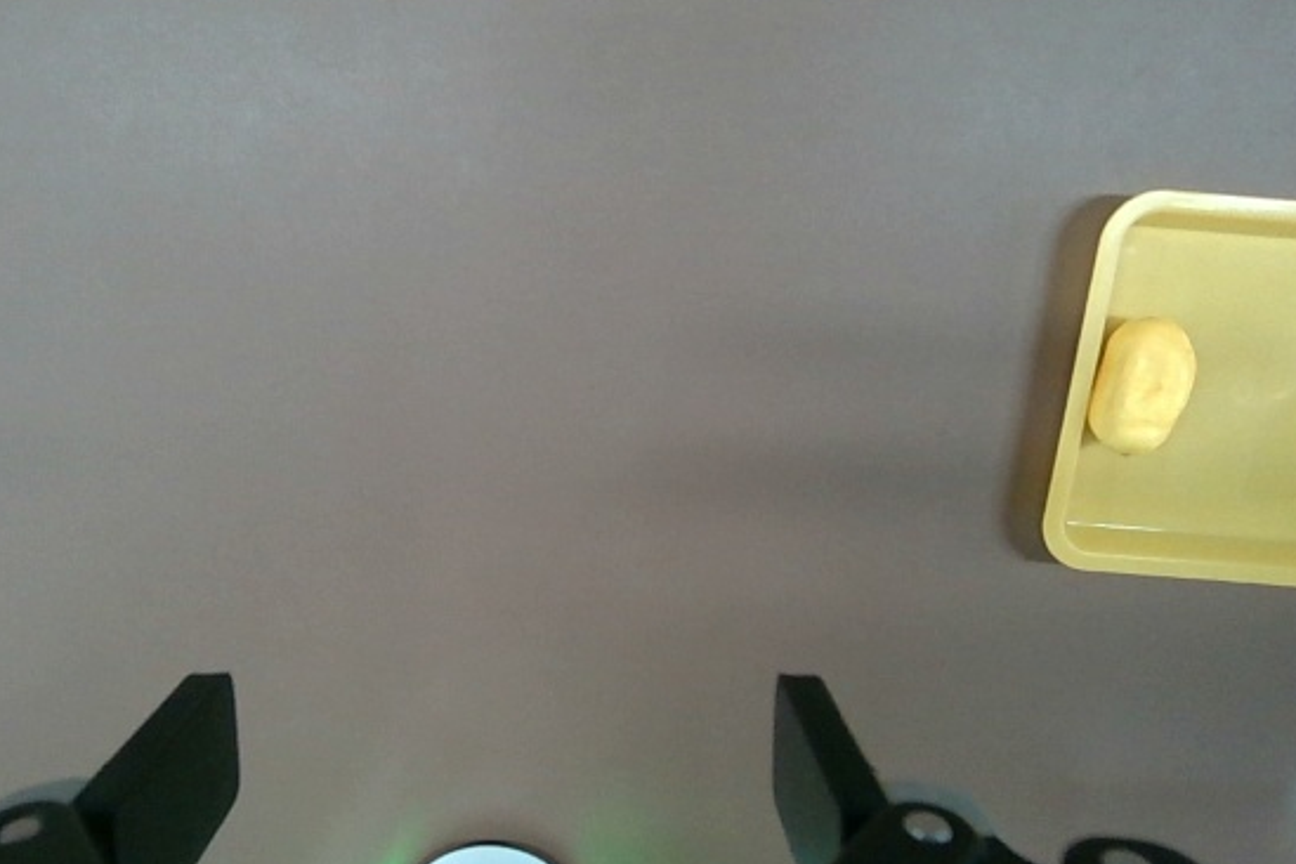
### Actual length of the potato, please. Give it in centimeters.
9.1

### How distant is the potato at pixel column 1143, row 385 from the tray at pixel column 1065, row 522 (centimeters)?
11.0

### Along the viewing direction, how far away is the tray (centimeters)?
64.1

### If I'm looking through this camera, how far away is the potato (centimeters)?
59.5

